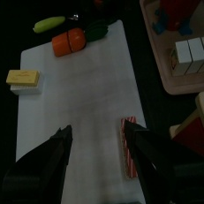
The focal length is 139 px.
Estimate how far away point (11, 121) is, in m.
0.315
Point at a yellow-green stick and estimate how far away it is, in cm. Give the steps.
Location: (49, 23)
Edge pixels: (34, 29), (65, 17)
Span in pixels = sqrt((65 - 34)^2 + (29 - 17)^2) = 33 px
Real span: about 8.6 cm
Distance = focal length * real span / span in pixels = 139 * 8.6 / 33 = 36.2 cm
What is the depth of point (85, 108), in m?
0.294
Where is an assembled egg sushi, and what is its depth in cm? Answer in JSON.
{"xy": [23, 79], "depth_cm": 29.3}
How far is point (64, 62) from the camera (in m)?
0.339
